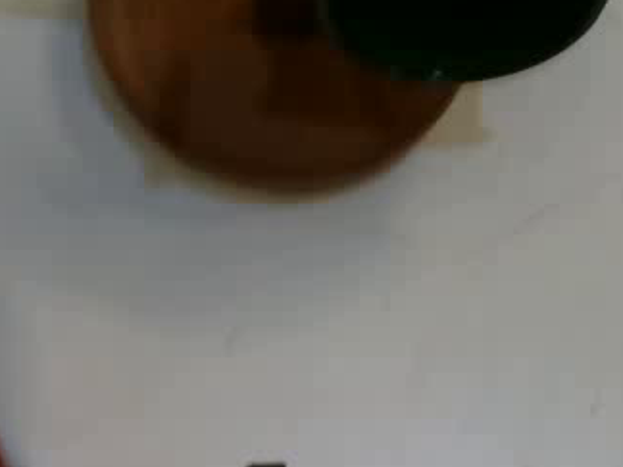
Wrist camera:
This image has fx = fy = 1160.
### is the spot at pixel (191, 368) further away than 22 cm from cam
yes

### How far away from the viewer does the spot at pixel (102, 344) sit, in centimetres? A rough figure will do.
Roughly 42 cm.

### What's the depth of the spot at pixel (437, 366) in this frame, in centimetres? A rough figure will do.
42 cm from the camera.

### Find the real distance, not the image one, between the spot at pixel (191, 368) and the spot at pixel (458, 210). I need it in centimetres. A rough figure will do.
That's roughly 12 cm.

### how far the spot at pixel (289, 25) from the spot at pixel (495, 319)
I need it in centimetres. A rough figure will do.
~14 cm

